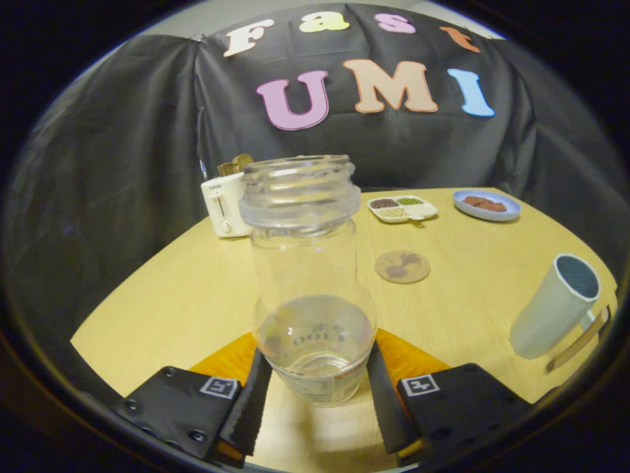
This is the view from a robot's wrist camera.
the spot at (193,113) to the spot at (376,198) straight line (centimeters) ... 87.2
point-to-point distance the spot at (199,154)–the spot at (231,309) (centimeters) ... 81.6
the spot at (376,198) distance from viewpoint (centimeters) ... 53.1
straight-line distance the spot at (382,166) to the spot at (238,219) (centimeters) ... 55.1
the spot at (319,224) camera depth (centimeters) ... 7.2
